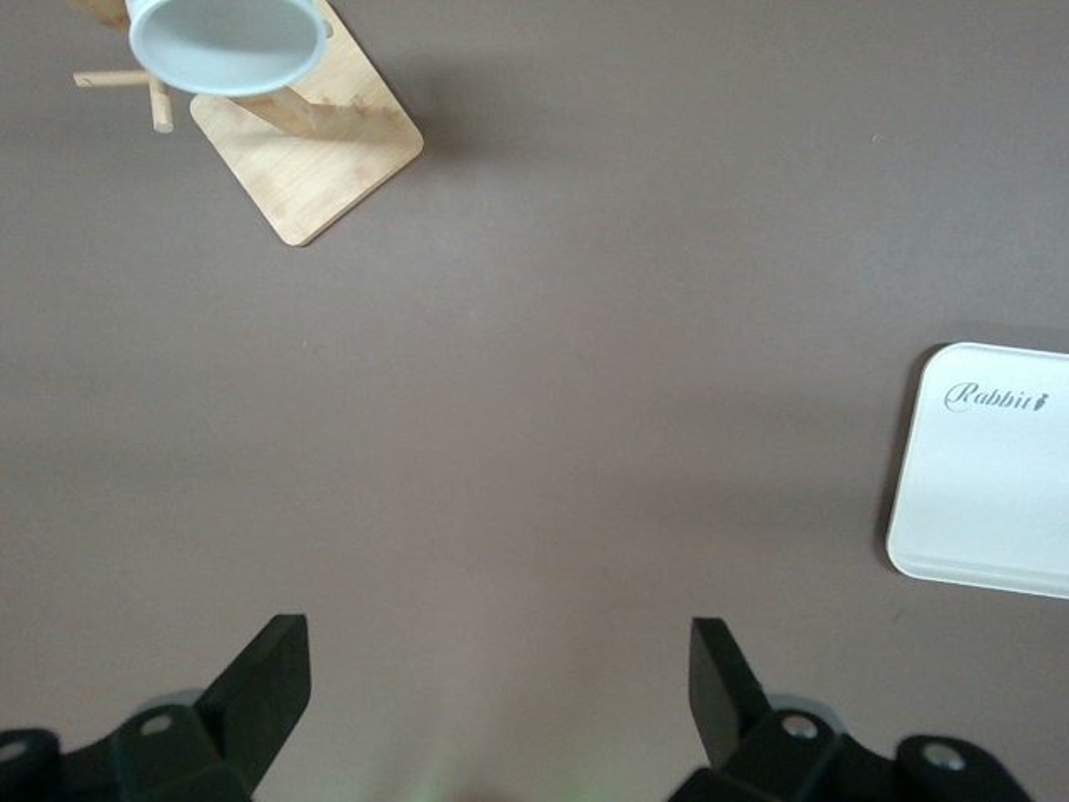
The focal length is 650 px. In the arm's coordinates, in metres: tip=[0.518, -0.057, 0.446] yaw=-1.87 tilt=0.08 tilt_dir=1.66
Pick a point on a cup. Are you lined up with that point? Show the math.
Cup: pixel (231, 49)
Going straight down, the gripper lands at: (565, 416)
Offset right in the picture ~ -0.162 m
Offset up in the picture ~ 0.229 m
Picture right, in the arm's axes = (cos(yaw), sin(yaw)) = (cos(-1.87), sin(-1.87)) = (-0.295, -0.956)
Picture up, in the arm's axes = (-sin(yaw), cos(yaw)) = (0.956, -0.295)
Move = offset right * picture right + offset up * picture up = -0.162 * (-0.295, -0.956) + 0.229 * (0.956, -0.295) = (0.267, 0.087) m
New position = tip + move = (0.518, -0.057) + (0.267, 0.087) = (0.785, 0.030) m
Length of the move = sqrt(0.267**2 + 0.087**2) = 0.281 m
Lined up (within 0.02 m)? 0.281 >= 0.02, so no
